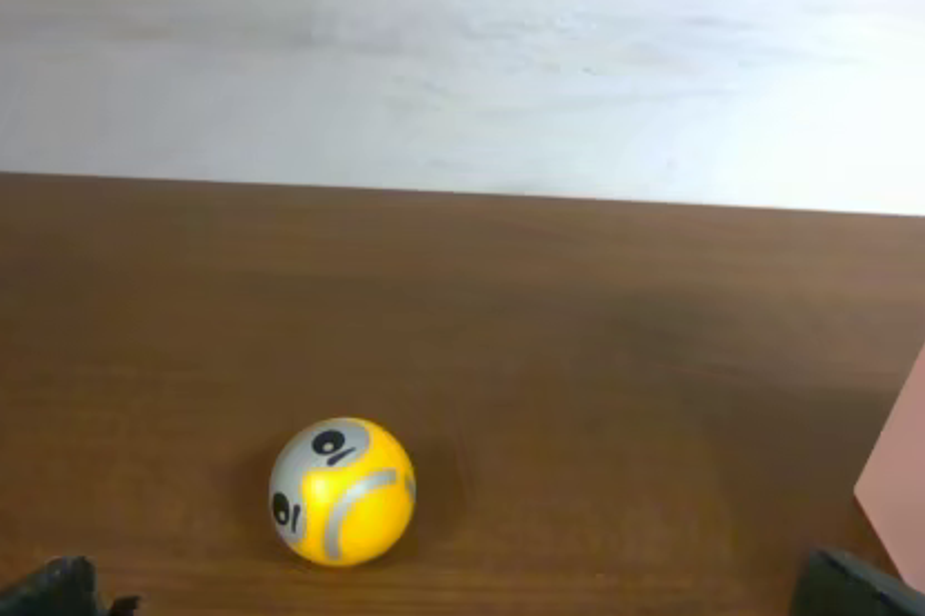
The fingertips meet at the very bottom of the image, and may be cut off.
### whats the distance to the yellow ball from the gripper fingers
A rough figure will do.
7 inches

